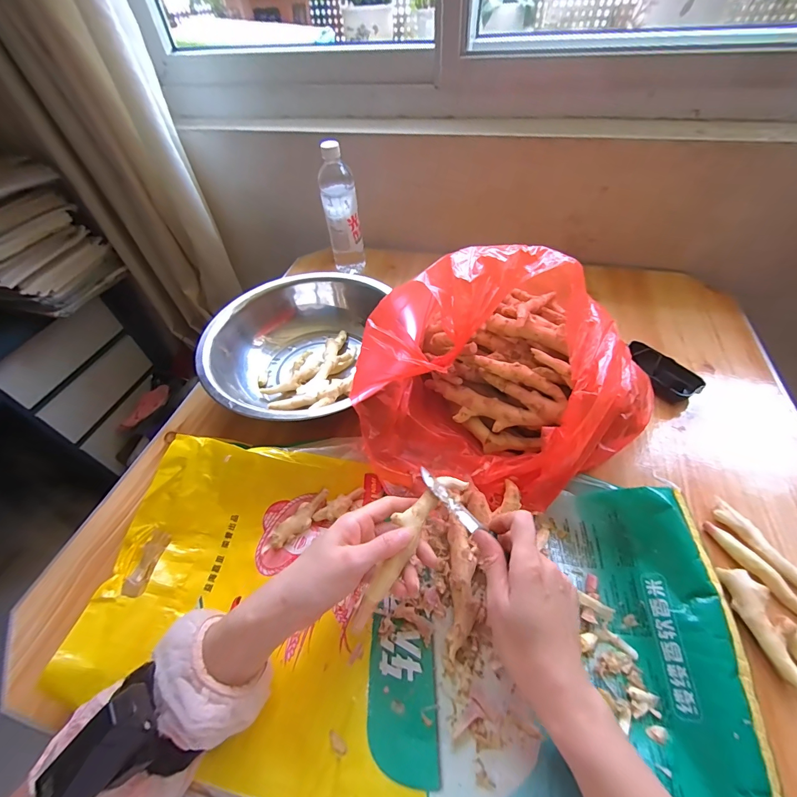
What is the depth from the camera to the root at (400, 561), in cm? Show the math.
Edge pixels: (456, 478), (349, 627)
Actual size across the line of sight ~ 16.9 cm
Size in the image = sqrt((456 - 349)**2 + (627 - 478)**2) = 183 px
Focal length ~ 360 px
Depth = focal length * actual size / size in the image = 360 * 16.9 / 183 = 33.2 cm
